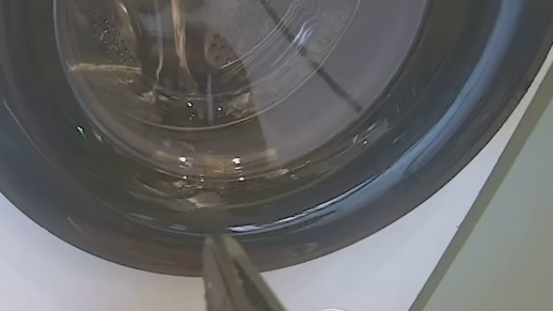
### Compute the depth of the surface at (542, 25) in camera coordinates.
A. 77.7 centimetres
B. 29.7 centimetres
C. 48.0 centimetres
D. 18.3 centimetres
C

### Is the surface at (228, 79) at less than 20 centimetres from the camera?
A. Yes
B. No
B

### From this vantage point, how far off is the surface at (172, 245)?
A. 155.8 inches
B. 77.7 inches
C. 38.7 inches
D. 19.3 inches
D

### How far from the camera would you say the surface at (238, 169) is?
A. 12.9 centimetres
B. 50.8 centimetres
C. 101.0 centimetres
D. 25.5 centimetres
B

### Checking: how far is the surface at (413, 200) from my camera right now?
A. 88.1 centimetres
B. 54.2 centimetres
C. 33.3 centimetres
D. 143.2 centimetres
B

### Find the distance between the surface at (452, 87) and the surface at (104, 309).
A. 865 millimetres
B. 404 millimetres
B

